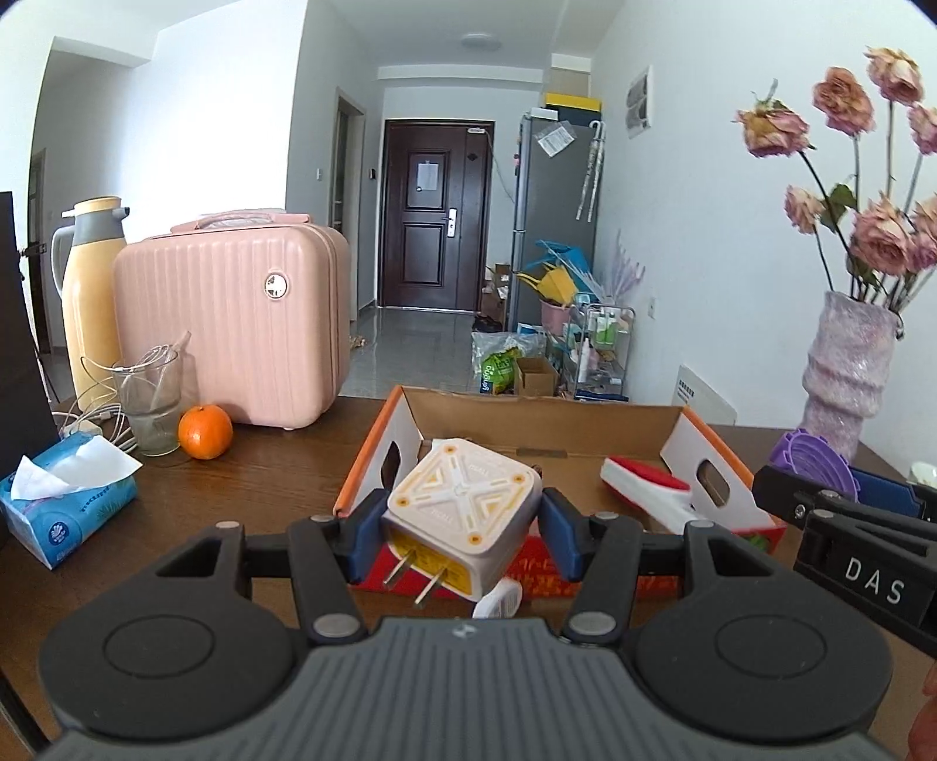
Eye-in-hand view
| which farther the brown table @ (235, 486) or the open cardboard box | the open cardboard box |
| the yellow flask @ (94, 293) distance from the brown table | 0.37m |
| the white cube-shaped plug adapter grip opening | 0.04m |
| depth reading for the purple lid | 0.15m |
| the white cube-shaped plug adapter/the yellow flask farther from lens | the yellow flask |
